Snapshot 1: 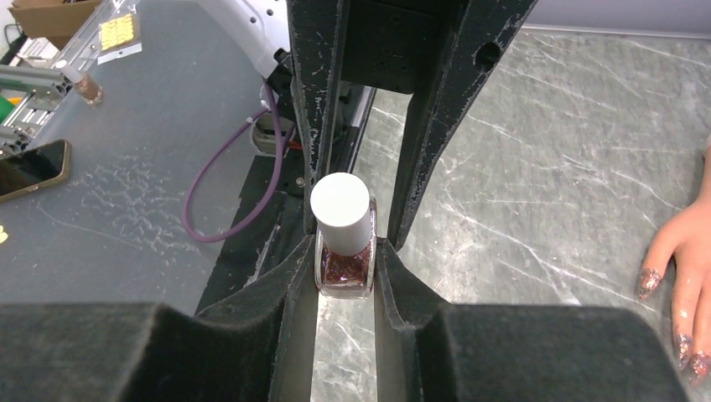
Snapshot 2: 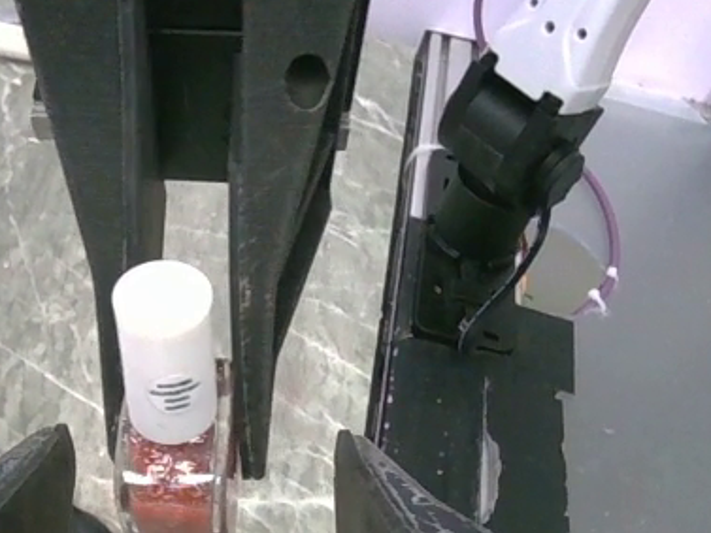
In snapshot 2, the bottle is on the left.
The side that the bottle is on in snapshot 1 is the left.
